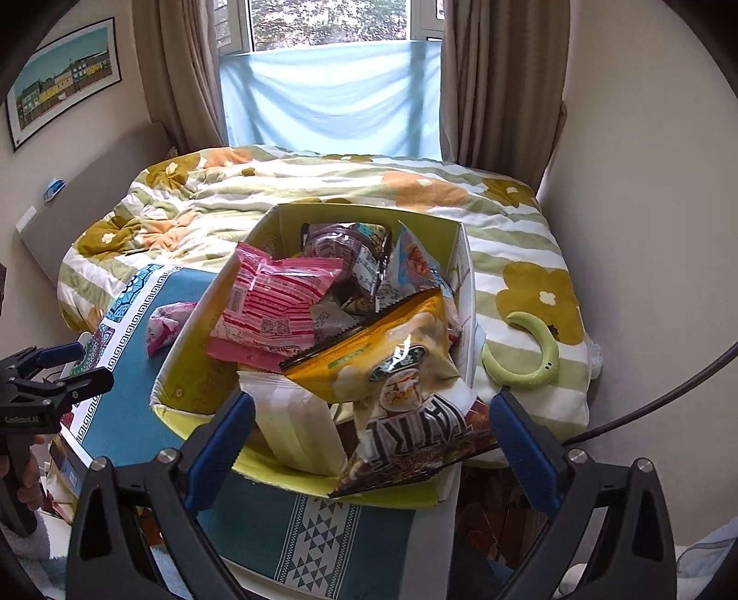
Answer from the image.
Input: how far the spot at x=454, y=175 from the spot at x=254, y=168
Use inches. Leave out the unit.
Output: 32.5
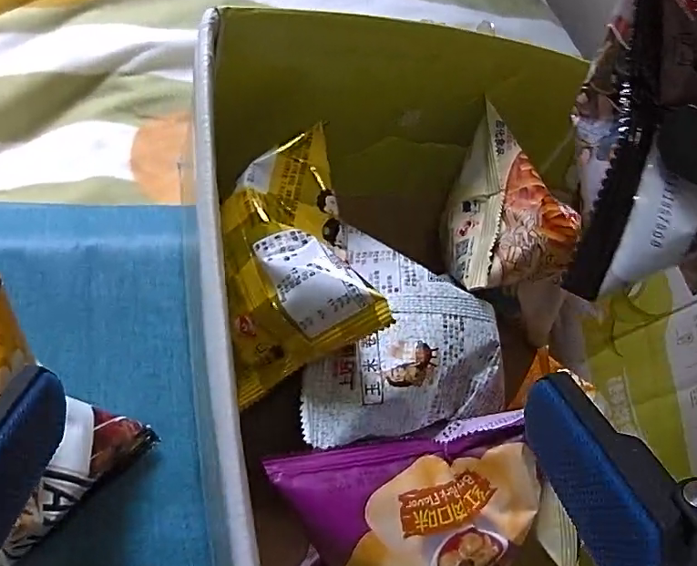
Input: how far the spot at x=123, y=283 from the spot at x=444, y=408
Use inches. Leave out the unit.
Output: 6.9
